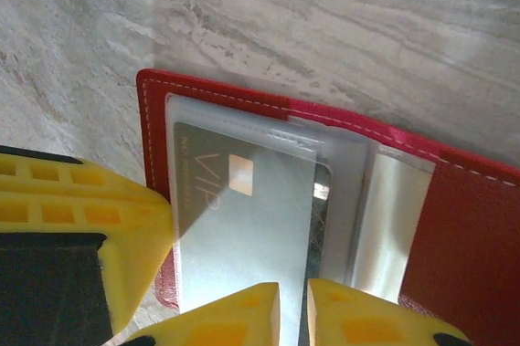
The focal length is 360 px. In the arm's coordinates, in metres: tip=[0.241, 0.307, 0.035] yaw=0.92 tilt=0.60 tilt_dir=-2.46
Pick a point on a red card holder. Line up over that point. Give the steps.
Red card holder: pixel (489, 244)
Where the gripper would land: (308, 282)
Offset right in the image ≈ 0.041 m
Offset up in the image ≈ 0.022 m
Image right, in the arm's axes = (cos(yaw), sin(yaw)) = (cos(0.92), sin(0.92)) = (0.606, 0.796)
Image up, in the arm's axes = (-sin(yaw), cos(yaw)) = (-0.796, 0.606)
Move = offset right * image right + offset up * image up = 0.041 * (0.606, 0.796) + 0.022 * (-0.796, 0.606) = (0.007, 0.046) m
Target = tip + move = (0.241, 0.307) + (0.007, 0.046) = (0.248, 0.353) m
Length of the move = sqrt(0.007^2 + 0.046^2) = 0.047 m
Lined up before moving (within 0.02 m)? 0.047 >= 0.02, so no
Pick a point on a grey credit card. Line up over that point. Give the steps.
Grey credit card: pixel (251, 216)
Where the gripper would land: (308, 282)
Offset right in the image ≈ -0.019 m
Offset up in the image ≈ 0.016 m
Image right, in the arm's axes = (cos(yaw), sin(yaw)) = (cos(0.92), sin(0.92)) = (0.606, 0.796)
Image up, in the arm's axes = (-sin(yaw), cos(yaw)) = (-0.796, 0.606)
Move = offset right * image right + offset up * image up = -0.019 * (0.606, 0.796) + 0.016 * (-0.796, 0.606) = (-0.024, -0.005) m
Target = tip + move = (0.241, 0.307) + (-0.024, -0.005) = (0.217, 0.302) m
Length of the move = sqrt((-0.024)^2 + (-0.005)^2) = 0.025 m
Lined up before moving (within 0.02 m)? 0.025 >= 0.02, so no
